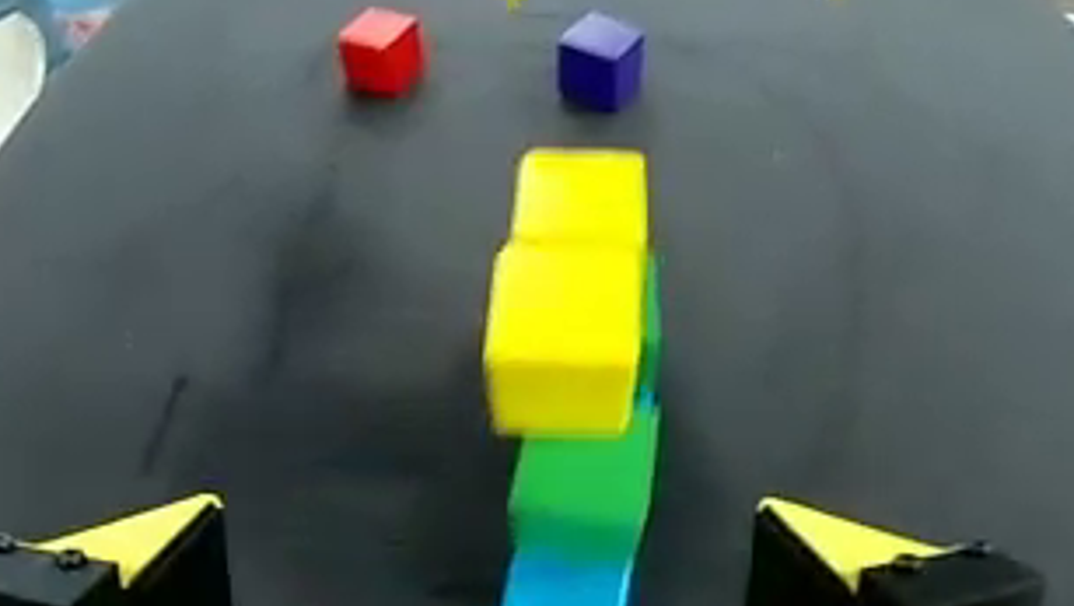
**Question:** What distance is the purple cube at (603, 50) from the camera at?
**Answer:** 317 mm.

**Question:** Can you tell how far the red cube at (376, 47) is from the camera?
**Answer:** 332 mm.

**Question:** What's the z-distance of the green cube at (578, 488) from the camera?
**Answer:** 154 mm.

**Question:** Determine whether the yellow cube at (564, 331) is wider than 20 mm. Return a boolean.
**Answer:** True

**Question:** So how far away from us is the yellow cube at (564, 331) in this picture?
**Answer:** 149 mm.

